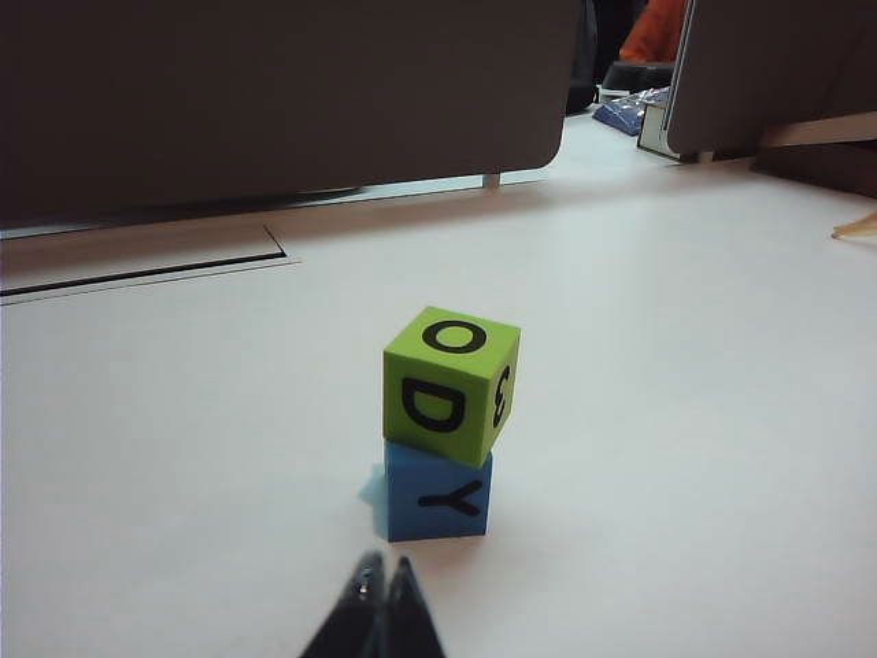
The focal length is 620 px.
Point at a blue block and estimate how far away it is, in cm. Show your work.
Pixel: (440, 496)
Edge pixels: (388, 491), (488, 491)
Size in the image = 488 − 388 = 100 px
Real size ≈ 4.9 cm
Distance = focal length × real size / size in the image = 620 × 4.9 / 100 = 30.4 cm
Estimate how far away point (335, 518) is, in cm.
32.4
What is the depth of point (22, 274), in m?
0.553
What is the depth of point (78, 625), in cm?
26.6
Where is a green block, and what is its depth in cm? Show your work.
Pixel: (452, 362)
Edge pixels: (431, 451), (462, 315)
Size in the image = √((462 − 431)² + (451 − 315)²) = 139 px
Real size ≈ 6.7 cm
Distance = focal length × real size / size in the image = 620 × 6.7 / 139 = 29.9 cm
